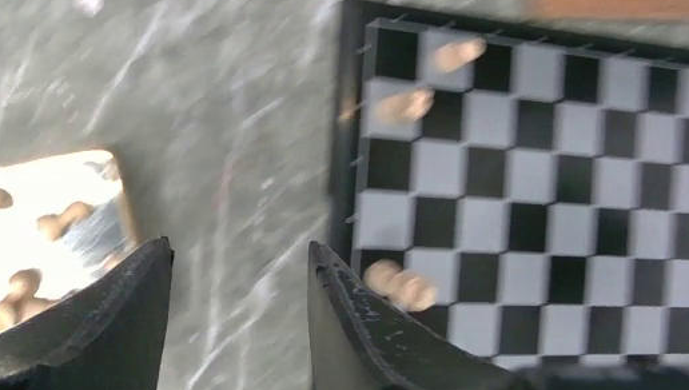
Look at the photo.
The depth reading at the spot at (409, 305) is twenty-nine centimetres.
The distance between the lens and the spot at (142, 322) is eleven centimetres.
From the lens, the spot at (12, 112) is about twenty-seven centimetres away.
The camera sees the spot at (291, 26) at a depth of thirty-three centimetres.
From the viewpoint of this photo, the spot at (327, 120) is thirty-four centimetres away.
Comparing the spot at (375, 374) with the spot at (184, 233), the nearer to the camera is the spot at (375, 374).
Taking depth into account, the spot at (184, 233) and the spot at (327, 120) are ten centimetres apart.
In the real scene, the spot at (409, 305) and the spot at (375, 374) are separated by twenty-three centimetres, point to point.
